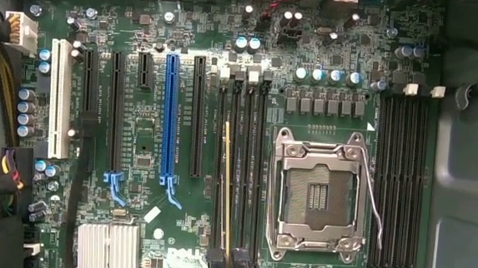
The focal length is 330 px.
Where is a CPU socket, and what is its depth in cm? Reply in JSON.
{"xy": [317, 180], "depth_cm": 25.1}
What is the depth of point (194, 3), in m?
0.247
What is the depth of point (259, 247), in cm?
25.5
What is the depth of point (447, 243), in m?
0.241
